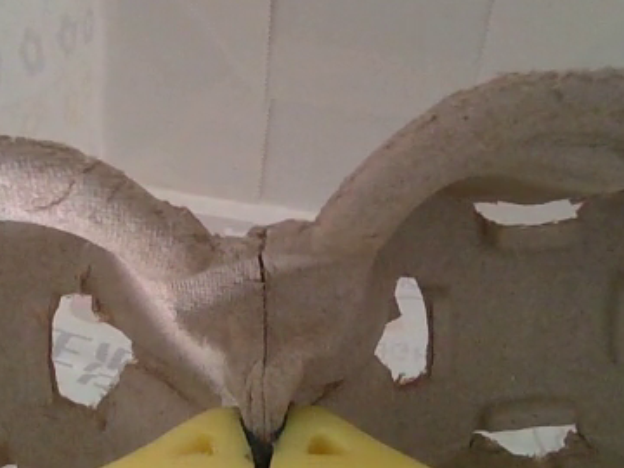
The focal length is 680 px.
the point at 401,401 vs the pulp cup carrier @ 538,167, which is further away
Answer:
The point at 401,401
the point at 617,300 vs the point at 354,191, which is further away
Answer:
The point at 617,300
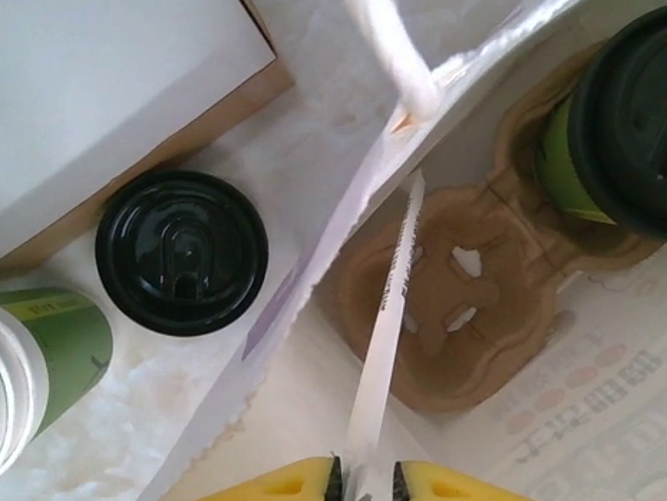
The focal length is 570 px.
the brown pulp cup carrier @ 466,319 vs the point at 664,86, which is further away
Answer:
The brown pulp cup carrier @ 466,319
